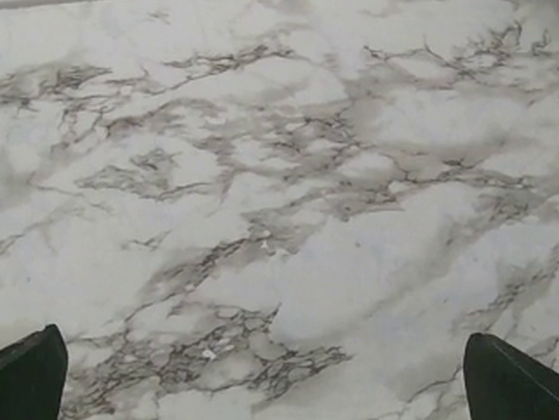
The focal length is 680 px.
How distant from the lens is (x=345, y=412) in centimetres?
42.1

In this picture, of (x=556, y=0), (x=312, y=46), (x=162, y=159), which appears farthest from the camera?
(x=556, y=0)

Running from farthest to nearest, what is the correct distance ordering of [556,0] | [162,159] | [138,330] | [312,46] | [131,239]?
1. [556,0]
2. [312,46]
3. [162,159]
4. [131,239]
5. [138,330]

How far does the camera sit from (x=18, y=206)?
462 mm

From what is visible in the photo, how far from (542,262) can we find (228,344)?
0.779ft

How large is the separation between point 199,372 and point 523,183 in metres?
0.286

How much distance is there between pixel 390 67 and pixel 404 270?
0.182 m

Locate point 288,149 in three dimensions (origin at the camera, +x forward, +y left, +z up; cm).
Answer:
(51.2, -0.7, 4.4)

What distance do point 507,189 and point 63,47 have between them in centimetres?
35.5

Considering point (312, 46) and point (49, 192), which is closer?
point (49, 192)

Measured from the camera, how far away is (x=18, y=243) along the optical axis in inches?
17.69

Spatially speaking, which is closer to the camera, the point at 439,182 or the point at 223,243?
the point at 223,243

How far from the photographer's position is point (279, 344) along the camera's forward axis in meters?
0.438

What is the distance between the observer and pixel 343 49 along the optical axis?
56.7cm

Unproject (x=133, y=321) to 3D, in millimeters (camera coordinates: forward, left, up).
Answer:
(433, 93, -71)

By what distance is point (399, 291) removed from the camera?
46.7cm

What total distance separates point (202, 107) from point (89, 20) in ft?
0.389

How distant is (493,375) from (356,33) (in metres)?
0.483

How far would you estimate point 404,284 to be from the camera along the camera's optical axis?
47.0cm

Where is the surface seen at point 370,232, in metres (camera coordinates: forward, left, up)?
(0.486, -0.065, -0.017)

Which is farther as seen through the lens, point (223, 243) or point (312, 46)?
point (312, 46)

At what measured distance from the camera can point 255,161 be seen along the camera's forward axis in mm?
503

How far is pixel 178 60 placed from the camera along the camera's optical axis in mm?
539
